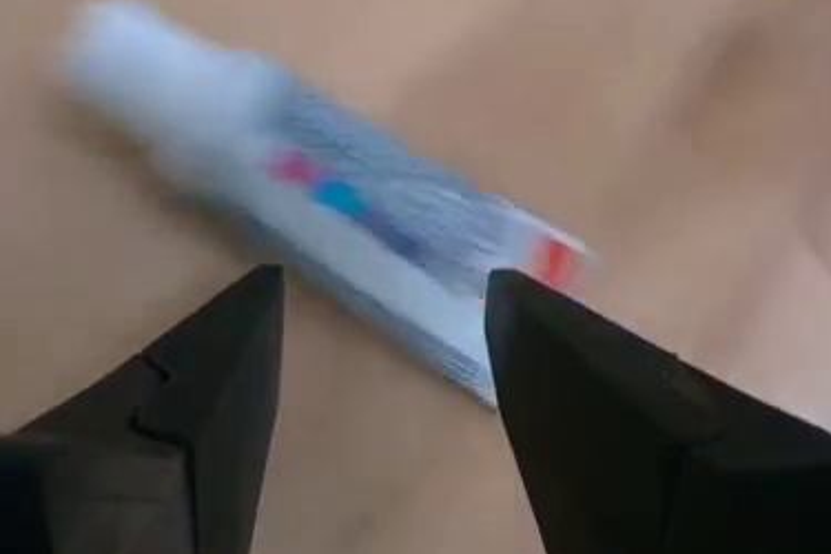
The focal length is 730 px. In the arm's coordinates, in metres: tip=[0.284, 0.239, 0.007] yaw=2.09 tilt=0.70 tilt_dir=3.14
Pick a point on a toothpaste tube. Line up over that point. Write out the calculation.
Toothpaste tube: at (302, 189)
Going straight down, the gripper lands at: (376, 298)
Error right in the picture ≈ -0.017 m
Error up in the picture ≈ 0.015 m
Picture right, in the arm's axes = (cos(yaw), sin(yaw)) = (cos(2.09), sin(2.09)) = (-0.496, 0.868)
Picture up, in the arm's axes = (-sin(yaw), cos(yaw)) = (-0.868, -0.496)
Move = error right × picture right + error up × picture up = -0.017 × (-0.496, 0.868) + 0.015 × (-0.868, -0.496) = (-0.005, -0.022) m
New position = tip + move = (0.284, 0.239) + (-0.005, -0.022) = (0.279, 0.217) m
Length of the move = √((-0.005)² + (-0.022)²) = 0.023 m
Lined up before the move (within 0.02 m)? 0.023 ≥ 0.02, so no
